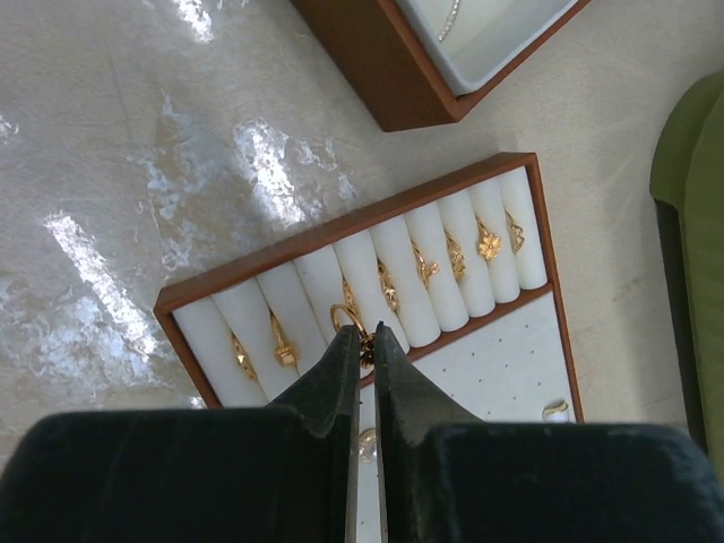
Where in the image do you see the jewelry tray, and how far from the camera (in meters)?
[339, 221], 0.174 meters

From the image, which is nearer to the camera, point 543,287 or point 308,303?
point 308,303

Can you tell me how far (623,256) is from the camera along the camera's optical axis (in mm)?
239

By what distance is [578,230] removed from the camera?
225 mm

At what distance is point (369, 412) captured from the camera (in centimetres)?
18.2

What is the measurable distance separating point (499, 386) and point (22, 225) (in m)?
0.196

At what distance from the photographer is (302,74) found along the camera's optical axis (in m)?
0.164

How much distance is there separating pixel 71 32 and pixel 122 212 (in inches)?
2.27

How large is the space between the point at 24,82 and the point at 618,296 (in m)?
0.278

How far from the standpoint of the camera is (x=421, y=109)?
0.138 metres

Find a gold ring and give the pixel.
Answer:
[352, 315]

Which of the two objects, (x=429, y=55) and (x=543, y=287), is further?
(x=543, y=287)

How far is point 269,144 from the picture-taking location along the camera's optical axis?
0.167m

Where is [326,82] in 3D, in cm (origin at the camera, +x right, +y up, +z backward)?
(-1.7, 7.4, -16.8)

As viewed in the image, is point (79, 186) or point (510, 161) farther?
point (510, 161)

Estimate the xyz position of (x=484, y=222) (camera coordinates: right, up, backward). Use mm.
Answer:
(46, 23, -181)

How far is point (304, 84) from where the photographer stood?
166 millimetres

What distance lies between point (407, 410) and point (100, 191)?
0.136m

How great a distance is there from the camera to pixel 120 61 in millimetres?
145
